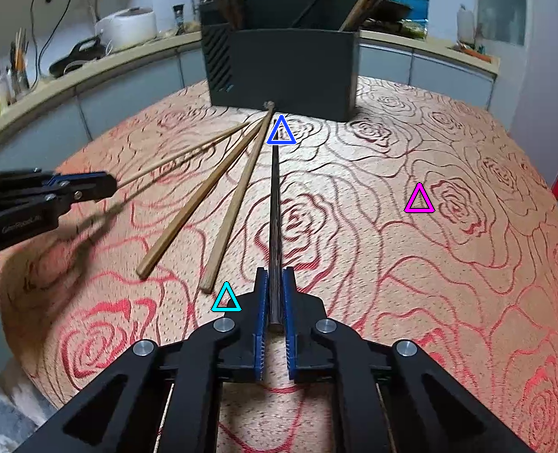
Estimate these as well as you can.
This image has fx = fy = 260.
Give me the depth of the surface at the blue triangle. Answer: ~275 millimetres.
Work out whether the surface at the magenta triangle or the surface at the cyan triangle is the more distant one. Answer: The surface at the magenta triangle.
